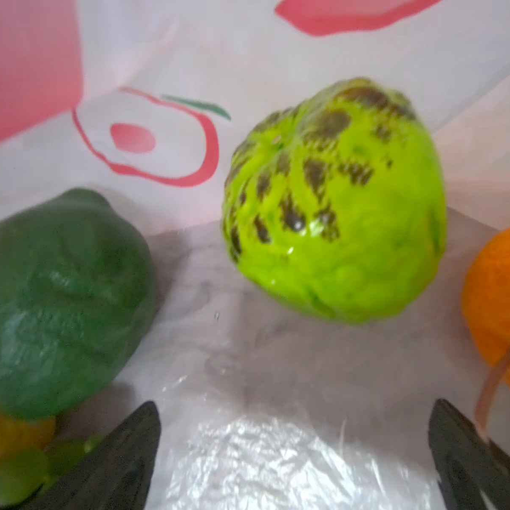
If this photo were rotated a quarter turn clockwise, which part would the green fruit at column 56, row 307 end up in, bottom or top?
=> top
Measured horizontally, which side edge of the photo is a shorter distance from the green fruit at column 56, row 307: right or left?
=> left
